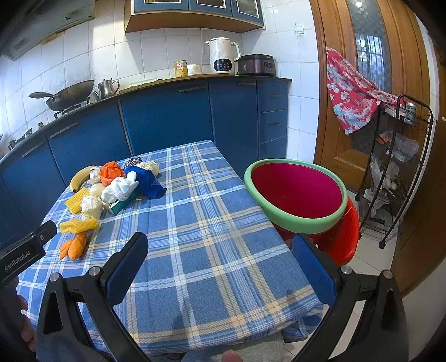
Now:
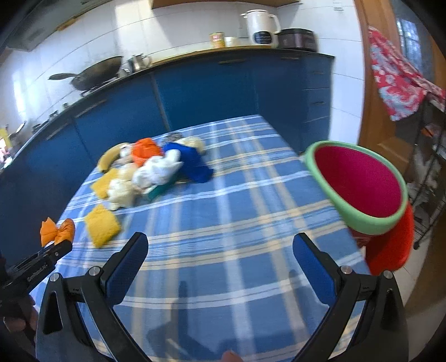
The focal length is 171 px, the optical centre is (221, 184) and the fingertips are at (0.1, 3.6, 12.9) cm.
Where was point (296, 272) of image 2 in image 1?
[226, 261]
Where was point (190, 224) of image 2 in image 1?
[145, 230]
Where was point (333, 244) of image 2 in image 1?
[259, 239]
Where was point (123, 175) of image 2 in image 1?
[93, 192]
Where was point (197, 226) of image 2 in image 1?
[150, 231]
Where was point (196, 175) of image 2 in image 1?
[151, 193]
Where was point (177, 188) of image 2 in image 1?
[136, 203]
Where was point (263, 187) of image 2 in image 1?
[204, 200]
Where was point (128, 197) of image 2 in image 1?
[97, 210]
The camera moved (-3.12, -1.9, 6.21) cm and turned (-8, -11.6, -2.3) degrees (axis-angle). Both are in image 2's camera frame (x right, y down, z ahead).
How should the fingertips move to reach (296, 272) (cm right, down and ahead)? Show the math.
Match in image 1: (226, 261)
Lens distortion: too large to triangulate
Depth by eye ≈ 14.0 cm
Right of the camera ≈ 7.3 cm
Down from the camera ≈ 8.7 cm
Offset = (right, down, depth) - fingertips = (7.3, 8.7, 14.0) - (0.1, 3.6, 12.9) = (7.2, 5.1, 1.1) cm
Would closing now pinch that exact spot? no
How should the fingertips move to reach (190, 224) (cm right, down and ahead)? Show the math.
Match in image 1: (145, 230)
Lens distortion: too large to triangulate
Depth by eye ≈ 21.4 cm
Right of the camera ≈ -4.1 cm
Down from the camera ≈ 5.2 cm
Offset = (right, down, depth) - fingertips = (-4.1, 5.2, 21.4) - (0.1, 3.6, 12.9) = (-4.2, 1.6, 8.5) cm
Would closing now pinch that exact spot? no
